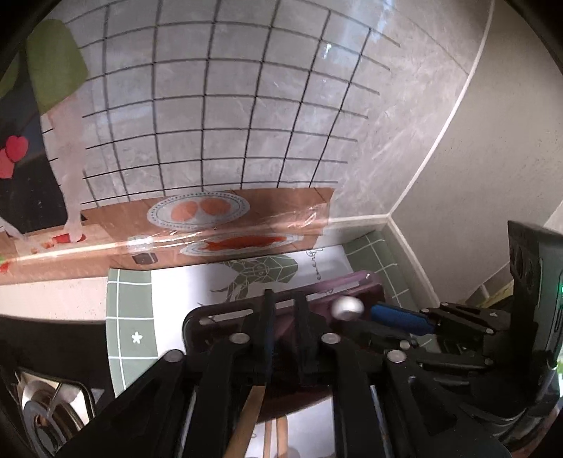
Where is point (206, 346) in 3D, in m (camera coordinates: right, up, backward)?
(-0.056, -0.080, -0.139)

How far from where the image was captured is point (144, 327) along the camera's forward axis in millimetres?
206

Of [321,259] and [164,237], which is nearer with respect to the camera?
[164,237]

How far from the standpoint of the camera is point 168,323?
0.727 feet

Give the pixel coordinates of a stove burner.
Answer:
[45, 405]

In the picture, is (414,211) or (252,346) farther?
(414,211)

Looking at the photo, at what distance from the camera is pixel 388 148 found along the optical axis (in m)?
0.230

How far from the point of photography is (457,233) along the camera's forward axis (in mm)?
234

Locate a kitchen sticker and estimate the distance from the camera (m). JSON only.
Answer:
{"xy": [197, 211], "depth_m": 0.225}

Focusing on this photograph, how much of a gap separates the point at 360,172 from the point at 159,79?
24.1cm

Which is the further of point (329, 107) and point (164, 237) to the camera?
point (164, 237)

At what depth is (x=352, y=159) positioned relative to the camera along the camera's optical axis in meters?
0.232

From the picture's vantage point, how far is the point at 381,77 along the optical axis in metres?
0.149

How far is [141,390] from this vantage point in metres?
0.047

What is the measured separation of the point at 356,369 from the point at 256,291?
0.228 meters

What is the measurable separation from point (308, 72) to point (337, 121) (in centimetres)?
6.1

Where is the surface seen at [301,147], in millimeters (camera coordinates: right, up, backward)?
(18, 89, -201)

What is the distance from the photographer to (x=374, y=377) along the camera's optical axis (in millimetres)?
64

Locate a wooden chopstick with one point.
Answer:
(246, 423)

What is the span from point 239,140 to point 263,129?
0.075ft
